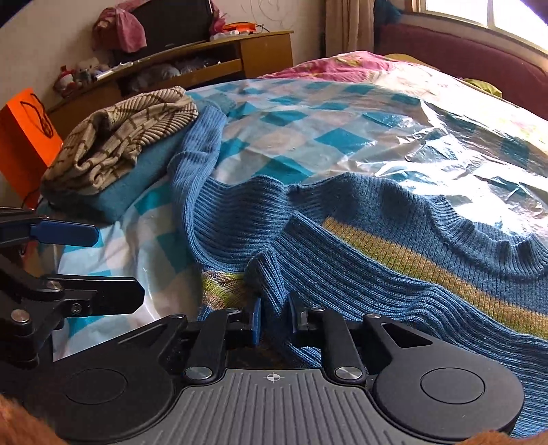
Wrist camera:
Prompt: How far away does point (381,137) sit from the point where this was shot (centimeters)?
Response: approximately 30.7 centimetres

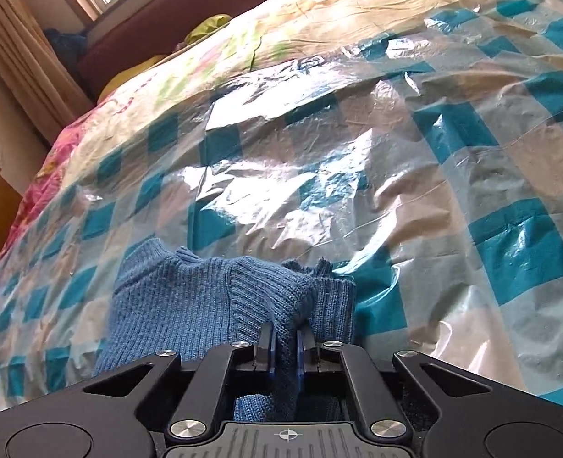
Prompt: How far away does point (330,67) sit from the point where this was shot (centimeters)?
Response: approximately 40.3 centimetres

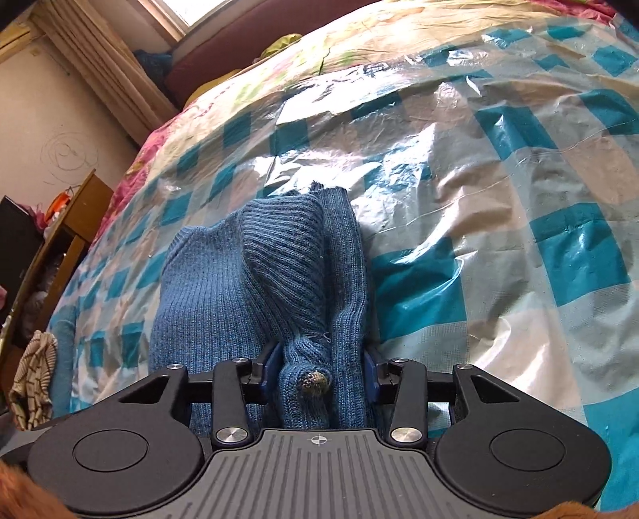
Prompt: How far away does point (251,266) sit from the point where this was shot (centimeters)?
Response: approximately 15.4 centimetres

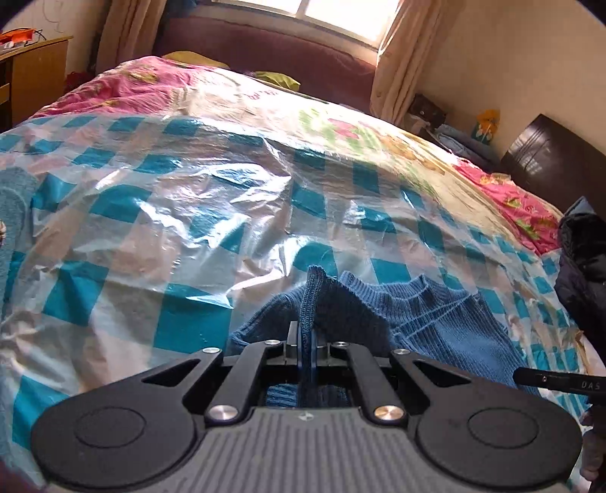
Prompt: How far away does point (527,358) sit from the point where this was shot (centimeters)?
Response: approximately 33.0 centimetres

